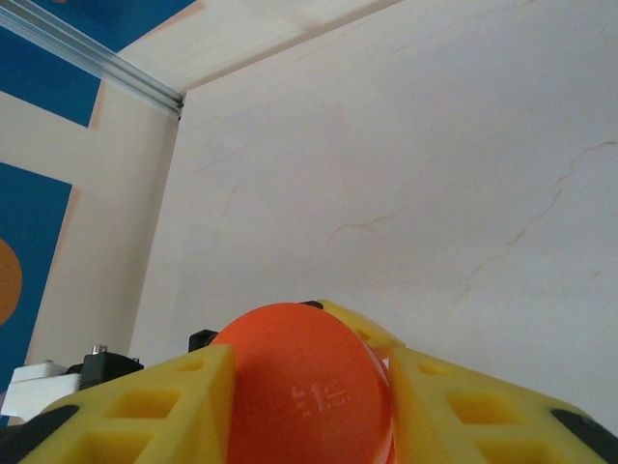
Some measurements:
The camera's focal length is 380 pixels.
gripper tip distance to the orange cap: 0.5 inches.
